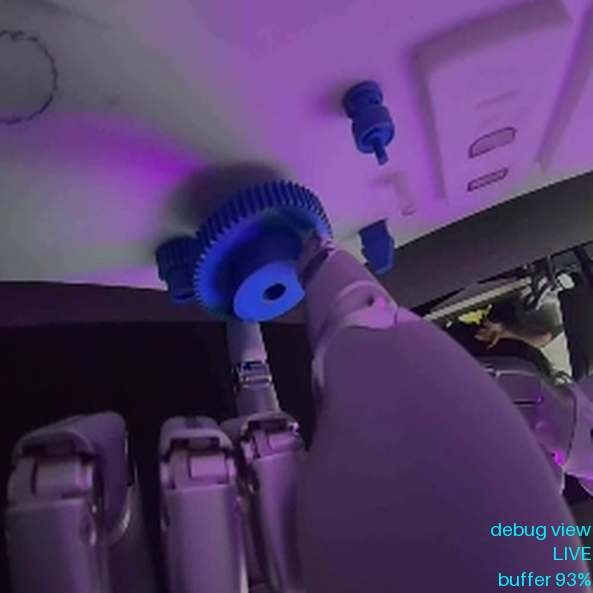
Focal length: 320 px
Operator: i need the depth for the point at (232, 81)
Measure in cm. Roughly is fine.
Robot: 9
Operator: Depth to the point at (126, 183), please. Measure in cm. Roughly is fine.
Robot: 10
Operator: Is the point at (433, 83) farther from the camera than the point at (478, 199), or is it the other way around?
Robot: point at (478, 199)
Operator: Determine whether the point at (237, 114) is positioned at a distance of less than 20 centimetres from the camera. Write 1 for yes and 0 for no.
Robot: 1
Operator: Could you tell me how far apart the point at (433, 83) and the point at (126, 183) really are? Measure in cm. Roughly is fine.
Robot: 11
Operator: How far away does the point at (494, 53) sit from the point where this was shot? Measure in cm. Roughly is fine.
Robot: 8
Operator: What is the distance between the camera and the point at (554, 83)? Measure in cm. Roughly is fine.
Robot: 9
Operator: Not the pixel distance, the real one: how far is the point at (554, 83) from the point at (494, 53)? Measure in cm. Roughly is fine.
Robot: 4
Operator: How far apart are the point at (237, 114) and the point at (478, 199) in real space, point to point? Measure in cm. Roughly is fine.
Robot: 16
